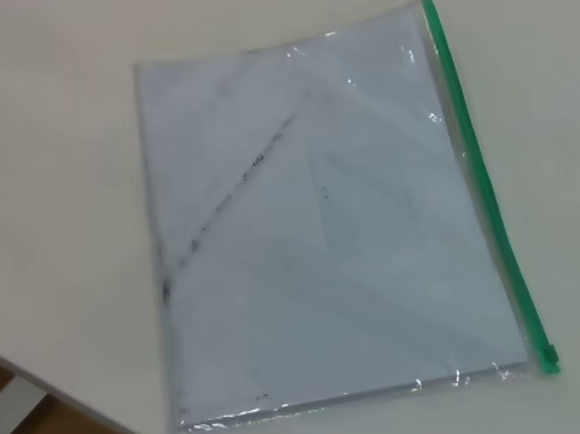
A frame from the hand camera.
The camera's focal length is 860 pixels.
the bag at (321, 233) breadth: 24 centimeters
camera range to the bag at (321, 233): 59 centimeters
